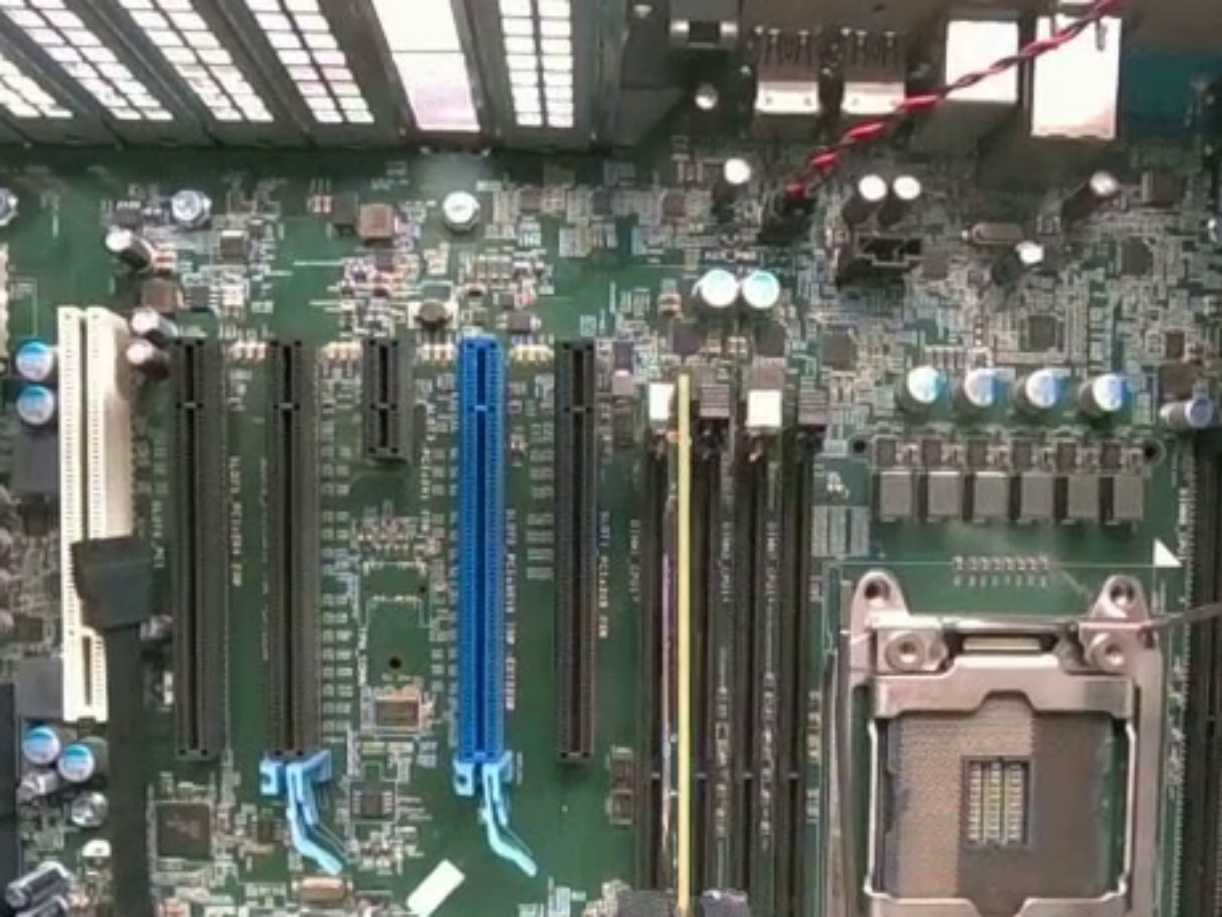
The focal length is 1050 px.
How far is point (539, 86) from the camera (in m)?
0.197
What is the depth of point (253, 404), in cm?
22.8
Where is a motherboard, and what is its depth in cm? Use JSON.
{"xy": [632, 526], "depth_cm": 23.1}
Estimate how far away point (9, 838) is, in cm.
22.8
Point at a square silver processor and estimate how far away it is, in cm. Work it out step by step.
Pixel: (992, 738)
Edge pixels: (825, 795), (1159, 795)
Size in the image = 1159 - 825 = 334 px
Actual size ≈ 7.7 cm
Distance from the camera = focal length × actual size / size in the image = 1050 × 7.7 / 334 = 24.2 cm
